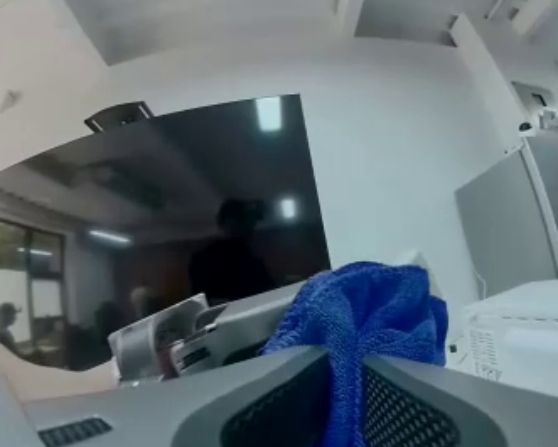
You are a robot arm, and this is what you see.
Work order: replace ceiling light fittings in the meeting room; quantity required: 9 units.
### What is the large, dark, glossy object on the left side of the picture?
It is a large flat screen that is switched off.

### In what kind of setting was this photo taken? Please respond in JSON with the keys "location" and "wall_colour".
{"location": "indoor room", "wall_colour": "white"}

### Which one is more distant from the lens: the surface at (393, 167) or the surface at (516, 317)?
The surface at (393, 167) is further away.

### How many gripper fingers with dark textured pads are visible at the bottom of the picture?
Two gripper fingers are visible.

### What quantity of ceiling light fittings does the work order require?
9 units

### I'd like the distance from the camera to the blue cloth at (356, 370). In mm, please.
99 mm, roughly.

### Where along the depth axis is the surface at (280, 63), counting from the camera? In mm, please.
1418 mm from the camera.

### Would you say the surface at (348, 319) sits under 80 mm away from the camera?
No

